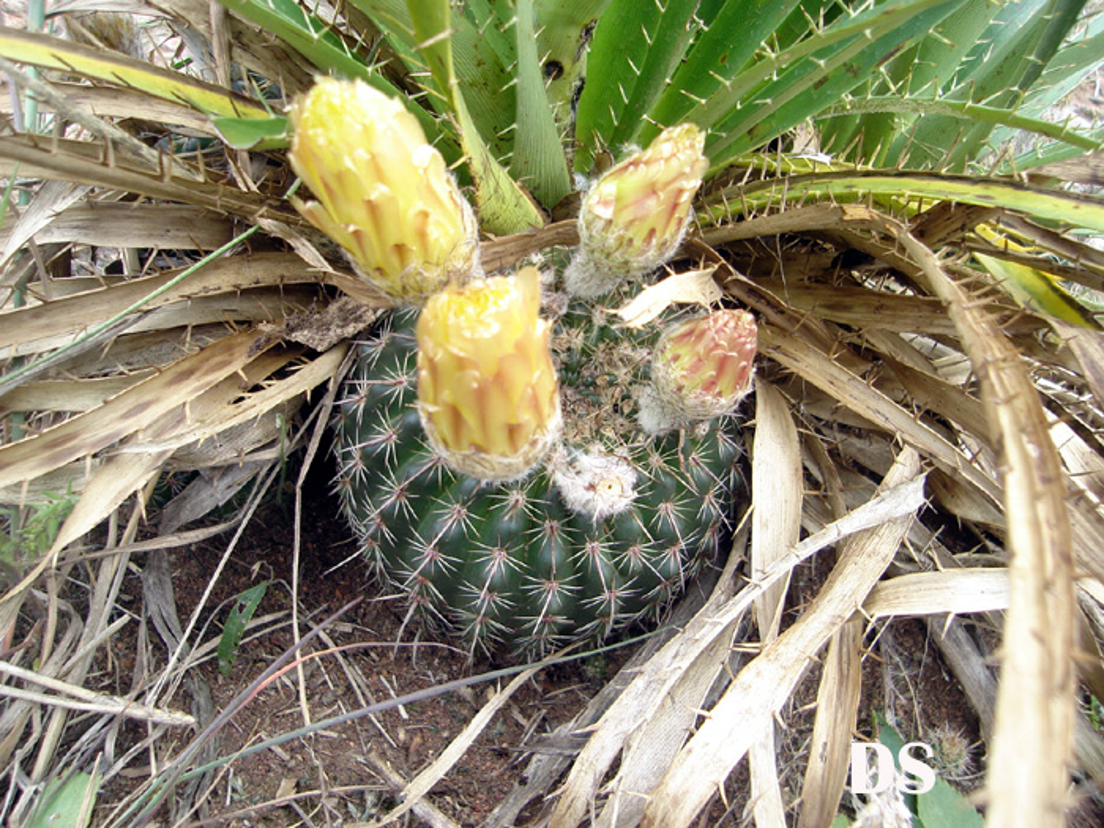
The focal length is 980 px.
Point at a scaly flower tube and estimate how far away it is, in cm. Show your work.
Location: (382, 191)
Edges: (313, 87), (443, 284)
Size in the image = √((443 − 313)² + (284 − 87)²) = 236 px
True size ≈ 4.6 cm
Distance from the camera = focal length × true size / size in the image = 980 × 4.6 / 236 = 19.1 cm
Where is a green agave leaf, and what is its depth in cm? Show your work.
Location: (964, 115)
Edges: (822, 112), (1103, 144)
Size in the image = √((1103 − 822)² + (144 − 112)²) = 283 px
True size ≈ 7.1 cm
Distance from the camera = focal length × true size / size in the image = 980 × 7.1 / 283 = 24.6 cm
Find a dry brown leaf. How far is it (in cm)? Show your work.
Location: (701, 644)
Edges: (552, 814), (921, 477)
Size in the image = √((921 − 552)² + (814 − 477)²) = 500 px
True size ≈ 13.0 cm
Distance from the camera = focal length × true size / size in the image = 980 × 13.0 / 500 = 25.5 cm
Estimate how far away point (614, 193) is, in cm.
22.2
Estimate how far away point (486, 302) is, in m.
0.183
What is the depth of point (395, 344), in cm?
26.8
